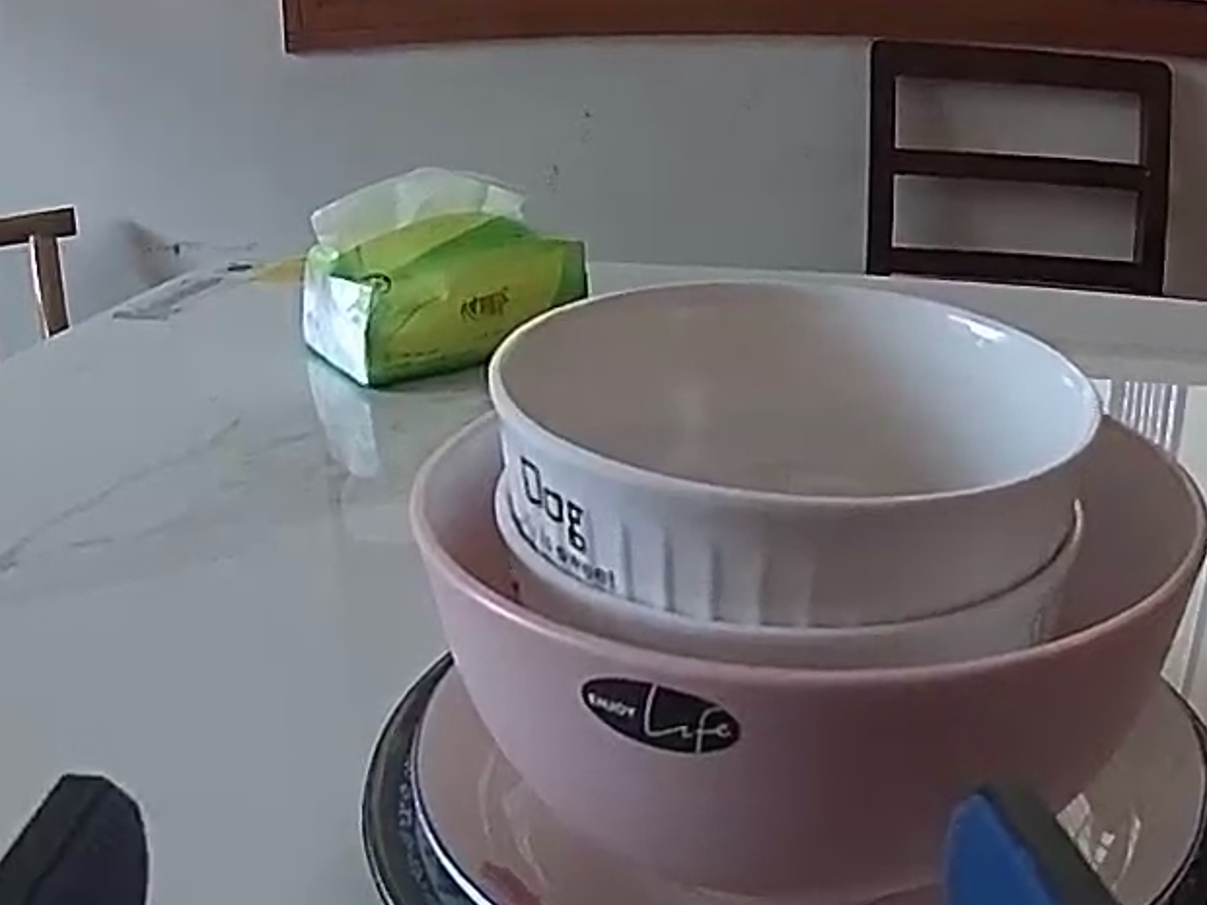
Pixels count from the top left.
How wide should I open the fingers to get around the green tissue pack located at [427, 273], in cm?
Approximately 14.4 cm
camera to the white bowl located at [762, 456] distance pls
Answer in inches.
Approximately 9.7 in
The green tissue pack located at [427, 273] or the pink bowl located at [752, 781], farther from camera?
The green tissue pack
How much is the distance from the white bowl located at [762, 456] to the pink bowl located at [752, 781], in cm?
Approximately 9.6 cm
